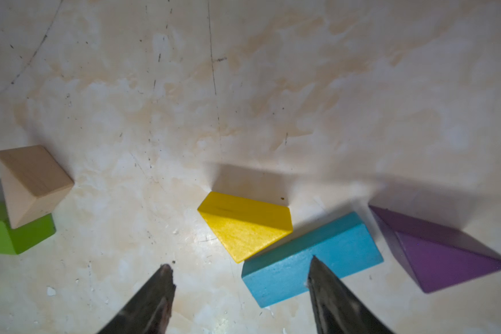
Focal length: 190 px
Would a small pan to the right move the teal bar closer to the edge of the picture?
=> no
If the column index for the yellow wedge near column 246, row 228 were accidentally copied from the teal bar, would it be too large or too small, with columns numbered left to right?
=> too large
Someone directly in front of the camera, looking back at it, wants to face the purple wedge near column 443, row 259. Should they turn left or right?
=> left
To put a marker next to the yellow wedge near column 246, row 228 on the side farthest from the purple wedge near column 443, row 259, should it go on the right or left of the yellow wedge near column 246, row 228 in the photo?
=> left
